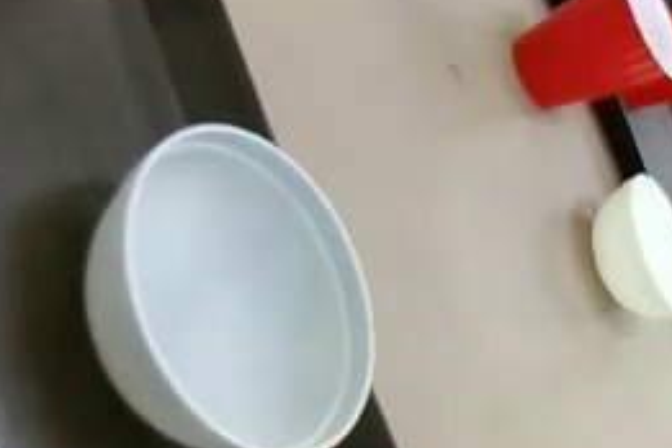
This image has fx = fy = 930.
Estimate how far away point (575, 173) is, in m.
0.732
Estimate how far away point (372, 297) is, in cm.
44.1
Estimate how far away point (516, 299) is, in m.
0.570
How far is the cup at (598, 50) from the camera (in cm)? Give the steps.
Physical size ≈ 7.7 cm
Edge pixels: (567, 3), (625, 90)
Size in pixels = sqrt((625 - 567)^2 + (90 - 3)^2) = 105 px
Distance = focal length * physical size / size in pixels = 930 * 7.7 / 105 = 68.2 cm
